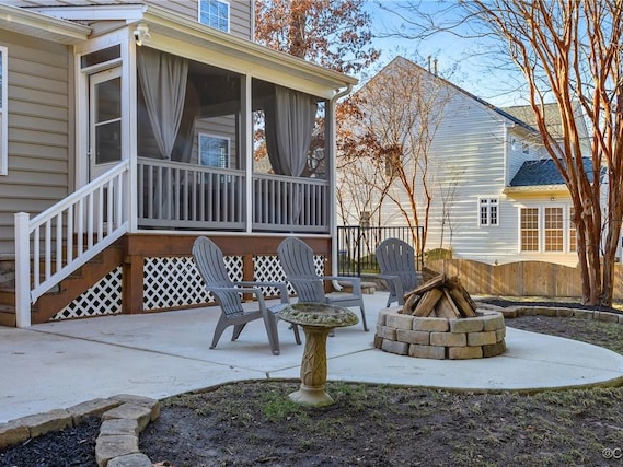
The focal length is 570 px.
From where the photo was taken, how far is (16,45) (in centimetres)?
693

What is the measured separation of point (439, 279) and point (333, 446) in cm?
227

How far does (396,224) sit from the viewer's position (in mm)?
17803

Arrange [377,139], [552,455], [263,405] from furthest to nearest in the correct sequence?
1. [377,139]
2. [263,405]
3. [552,455]

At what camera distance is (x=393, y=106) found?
15.7m

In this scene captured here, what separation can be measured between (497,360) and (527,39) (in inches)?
187

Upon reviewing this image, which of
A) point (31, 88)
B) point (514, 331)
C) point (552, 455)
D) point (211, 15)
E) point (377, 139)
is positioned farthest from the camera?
point (377, 139)

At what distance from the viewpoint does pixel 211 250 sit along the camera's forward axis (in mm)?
4870

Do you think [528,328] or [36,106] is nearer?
[528,328]

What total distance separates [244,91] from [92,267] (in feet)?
10.9

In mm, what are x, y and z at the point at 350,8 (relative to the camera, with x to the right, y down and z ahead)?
(1163, -6651, 16874)

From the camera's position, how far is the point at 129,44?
6723 mm

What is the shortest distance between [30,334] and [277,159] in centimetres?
477

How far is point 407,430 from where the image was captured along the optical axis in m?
2.72

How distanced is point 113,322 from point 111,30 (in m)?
3.53

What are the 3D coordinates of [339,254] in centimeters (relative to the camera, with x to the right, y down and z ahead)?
(61, 45, 1226)

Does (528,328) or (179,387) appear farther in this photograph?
(528,328)

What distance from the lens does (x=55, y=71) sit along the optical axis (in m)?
7.31

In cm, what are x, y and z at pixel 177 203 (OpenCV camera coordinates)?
(-166, -37, 714)

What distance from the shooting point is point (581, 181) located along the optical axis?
7.10 meters

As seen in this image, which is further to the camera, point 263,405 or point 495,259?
point 495,259

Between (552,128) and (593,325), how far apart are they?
1005 cm

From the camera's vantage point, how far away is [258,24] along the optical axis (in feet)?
54.5
